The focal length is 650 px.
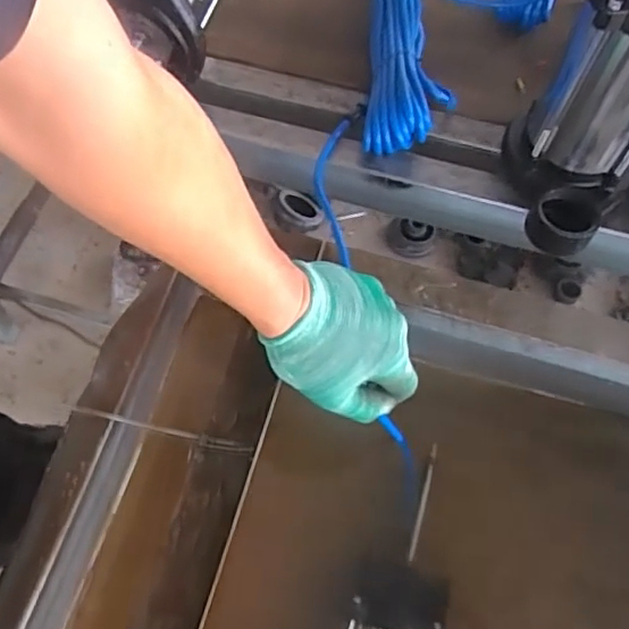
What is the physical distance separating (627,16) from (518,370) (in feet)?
0.991

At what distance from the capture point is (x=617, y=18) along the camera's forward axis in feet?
1.550

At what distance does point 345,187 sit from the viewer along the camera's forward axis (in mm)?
654

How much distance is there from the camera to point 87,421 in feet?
1.630

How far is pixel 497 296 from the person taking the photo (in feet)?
1.865

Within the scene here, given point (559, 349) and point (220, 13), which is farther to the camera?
point (220, 13)

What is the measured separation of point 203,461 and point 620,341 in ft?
1.167

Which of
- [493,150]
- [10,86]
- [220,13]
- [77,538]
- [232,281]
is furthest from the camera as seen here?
[220,13]

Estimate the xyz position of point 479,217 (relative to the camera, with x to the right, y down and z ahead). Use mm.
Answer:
(156, -93, 634)

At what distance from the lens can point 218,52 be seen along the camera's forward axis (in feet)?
2.288

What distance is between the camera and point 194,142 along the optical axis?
1.061 feet

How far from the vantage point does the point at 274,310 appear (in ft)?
1.400

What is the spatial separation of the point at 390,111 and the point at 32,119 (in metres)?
0.405

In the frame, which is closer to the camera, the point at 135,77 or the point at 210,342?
the point at 135,77

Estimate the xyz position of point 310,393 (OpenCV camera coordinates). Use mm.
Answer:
(-4, 58, 475)

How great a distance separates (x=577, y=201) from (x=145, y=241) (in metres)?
0.403

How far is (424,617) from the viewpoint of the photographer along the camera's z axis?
0.571 meters

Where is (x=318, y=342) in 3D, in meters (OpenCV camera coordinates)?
(0.001, 0.020, 0.456)

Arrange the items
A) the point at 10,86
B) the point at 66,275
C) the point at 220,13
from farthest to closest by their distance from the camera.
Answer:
the point at 66,275 → the point at 220,13 → the point at 10,86

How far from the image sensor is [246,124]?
2.113ft

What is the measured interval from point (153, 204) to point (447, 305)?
32.1cm

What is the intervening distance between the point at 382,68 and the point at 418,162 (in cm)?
9.7

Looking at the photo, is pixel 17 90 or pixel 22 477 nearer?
pixel 17 90
